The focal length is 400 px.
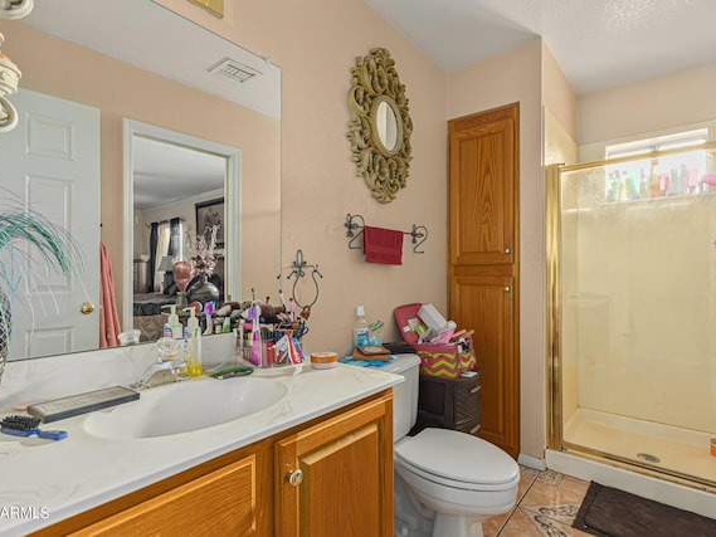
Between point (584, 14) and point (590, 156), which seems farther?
point (590, 156)

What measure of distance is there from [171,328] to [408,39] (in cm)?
212

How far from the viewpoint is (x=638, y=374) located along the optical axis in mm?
2588

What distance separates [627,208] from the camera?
7.89 feet

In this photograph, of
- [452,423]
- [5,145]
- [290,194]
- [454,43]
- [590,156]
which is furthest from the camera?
[590,156]

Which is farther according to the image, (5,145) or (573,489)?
(573,489)

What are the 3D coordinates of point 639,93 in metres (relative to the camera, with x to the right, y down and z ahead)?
(2.10, -1.30, 2.93)

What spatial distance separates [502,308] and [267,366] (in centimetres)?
166

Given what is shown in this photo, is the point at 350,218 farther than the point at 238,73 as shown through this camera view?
Yes

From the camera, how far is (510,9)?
82.8 inches

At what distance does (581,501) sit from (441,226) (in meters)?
1.73

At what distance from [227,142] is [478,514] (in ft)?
5.41

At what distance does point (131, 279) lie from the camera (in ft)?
3.97

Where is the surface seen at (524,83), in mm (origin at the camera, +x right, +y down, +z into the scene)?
(1013, -1126, 2409)

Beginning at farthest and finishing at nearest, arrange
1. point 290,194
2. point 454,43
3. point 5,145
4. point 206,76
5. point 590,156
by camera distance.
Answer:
point 590,156 > point 454,43 > point 290,194 > point 206,76 > point 5,145

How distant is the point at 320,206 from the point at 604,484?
2.15 meters

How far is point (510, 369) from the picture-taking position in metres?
2.44

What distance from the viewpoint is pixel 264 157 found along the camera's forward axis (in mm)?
1581

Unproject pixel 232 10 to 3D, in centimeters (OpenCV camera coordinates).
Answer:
(-46, -95, 148)

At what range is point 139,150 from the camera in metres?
1.23

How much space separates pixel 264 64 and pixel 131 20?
483 millimetres

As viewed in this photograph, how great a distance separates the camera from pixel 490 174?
2.56m

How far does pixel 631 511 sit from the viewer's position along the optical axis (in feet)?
6.37
